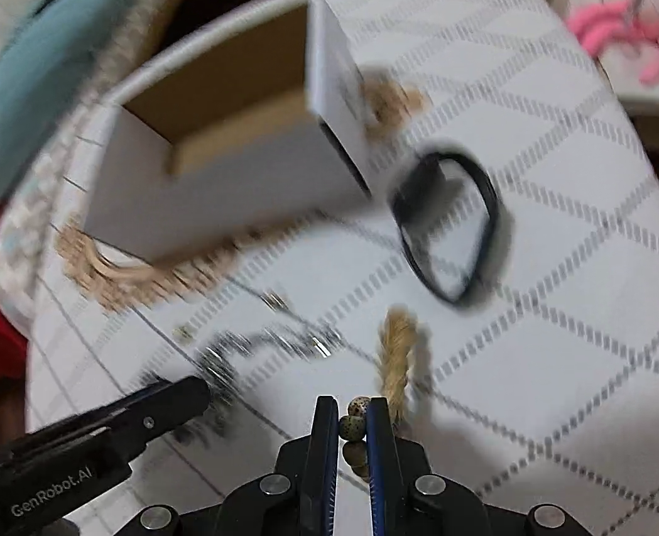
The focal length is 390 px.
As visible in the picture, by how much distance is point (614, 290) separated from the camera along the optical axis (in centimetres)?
14.3

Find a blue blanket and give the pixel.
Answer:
(40, 71)

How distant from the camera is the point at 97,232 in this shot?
0.217 meters

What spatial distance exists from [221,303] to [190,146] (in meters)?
0.150

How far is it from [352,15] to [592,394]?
1.065 feet

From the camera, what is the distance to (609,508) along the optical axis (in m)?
0.112

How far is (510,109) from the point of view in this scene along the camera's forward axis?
0.195m

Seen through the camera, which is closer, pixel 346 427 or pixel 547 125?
pixel 346 427

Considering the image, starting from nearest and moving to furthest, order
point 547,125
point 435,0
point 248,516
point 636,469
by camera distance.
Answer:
1. point 248,516
2. point 636,469
3. point 547,125
4. point 435,0

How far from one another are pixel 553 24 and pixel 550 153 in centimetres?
12.4

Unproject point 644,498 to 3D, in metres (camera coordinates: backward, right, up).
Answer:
(-0.105, 0.140, -0.098)

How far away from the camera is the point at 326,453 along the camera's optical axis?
3.34 inches

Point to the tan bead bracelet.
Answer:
[398,360]

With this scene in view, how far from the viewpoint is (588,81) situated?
180 mm

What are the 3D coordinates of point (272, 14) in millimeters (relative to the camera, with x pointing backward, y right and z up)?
(-207, -38, 162)

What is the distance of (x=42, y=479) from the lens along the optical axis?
0.294 ft

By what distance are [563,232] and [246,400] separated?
18.8 centimetres

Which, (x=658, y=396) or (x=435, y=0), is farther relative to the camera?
(x=435, y=0)

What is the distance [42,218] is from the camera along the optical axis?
42.8 cm
